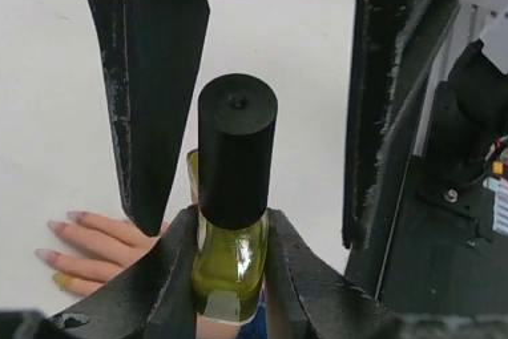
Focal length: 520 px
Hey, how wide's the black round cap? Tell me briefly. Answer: 0.014 m, roughly.
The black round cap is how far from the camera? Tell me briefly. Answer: Around 0.093 m.
